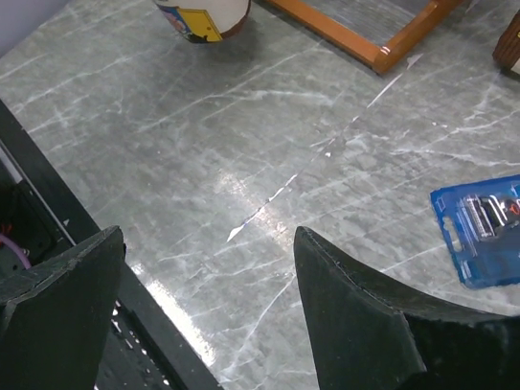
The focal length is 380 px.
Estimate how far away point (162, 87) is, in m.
0.523
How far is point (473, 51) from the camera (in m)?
0.442
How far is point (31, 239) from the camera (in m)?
0.469
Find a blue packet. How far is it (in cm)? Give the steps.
Pixel: (478, 215)
Opposite edges: (474, 183), (490, 286)
Apparent span = sqrt((490 - 474)**2 + (286 - 183)**2) = 104 px
Physical span ~ 10.1 cm
Distance from the camera = focal length * physical span / apparent span = 380 * 10.1 / 104 = 36.9 cm
